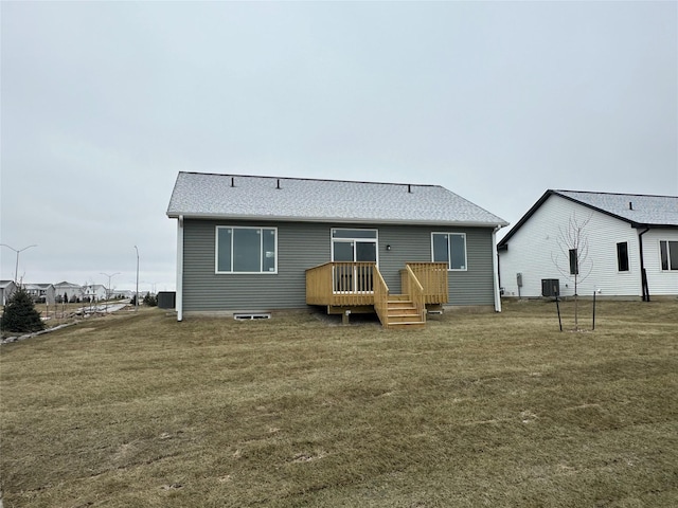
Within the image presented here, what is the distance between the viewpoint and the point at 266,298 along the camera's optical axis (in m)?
12.8

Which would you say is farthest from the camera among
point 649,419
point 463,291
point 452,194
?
point 452,194

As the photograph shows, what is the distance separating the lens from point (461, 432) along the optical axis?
418cm

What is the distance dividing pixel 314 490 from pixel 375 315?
9422 mm

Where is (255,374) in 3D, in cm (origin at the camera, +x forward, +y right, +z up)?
(645, -124, -179)

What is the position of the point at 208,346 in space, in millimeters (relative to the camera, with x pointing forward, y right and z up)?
(8719, -2641, -1871)

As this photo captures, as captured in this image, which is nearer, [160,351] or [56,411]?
[56,411]

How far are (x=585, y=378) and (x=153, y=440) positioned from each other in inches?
213

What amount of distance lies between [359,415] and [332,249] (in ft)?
29.5

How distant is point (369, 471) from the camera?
342 cm

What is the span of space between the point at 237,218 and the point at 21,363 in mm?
6229

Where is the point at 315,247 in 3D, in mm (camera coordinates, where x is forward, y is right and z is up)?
(13305, -734, 212)

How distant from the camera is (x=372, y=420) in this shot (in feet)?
14.7

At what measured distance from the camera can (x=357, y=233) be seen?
1366 cm

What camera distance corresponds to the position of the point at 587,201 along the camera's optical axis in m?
20.1

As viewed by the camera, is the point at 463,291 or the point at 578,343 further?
the point at 463,291

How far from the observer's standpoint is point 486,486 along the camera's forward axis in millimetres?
3191

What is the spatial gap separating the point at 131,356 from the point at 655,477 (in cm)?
785

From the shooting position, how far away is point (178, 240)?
40.3ft

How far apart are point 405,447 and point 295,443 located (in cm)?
100

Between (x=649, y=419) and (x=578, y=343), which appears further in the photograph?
(x=578, y=343)

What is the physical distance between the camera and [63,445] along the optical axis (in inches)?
163

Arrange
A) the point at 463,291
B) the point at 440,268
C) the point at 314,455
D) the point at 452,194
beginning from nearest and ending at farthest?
the point at 314,455
the point at 440,268
the point at 463,291
the point at 452,194
